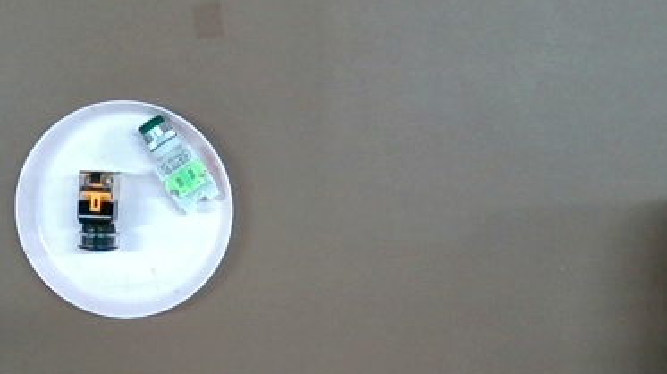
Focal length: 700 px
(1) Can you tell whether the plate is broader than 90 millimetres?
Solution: yes
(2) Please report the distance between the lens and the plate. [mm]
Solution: Maybe 607 millimetres.
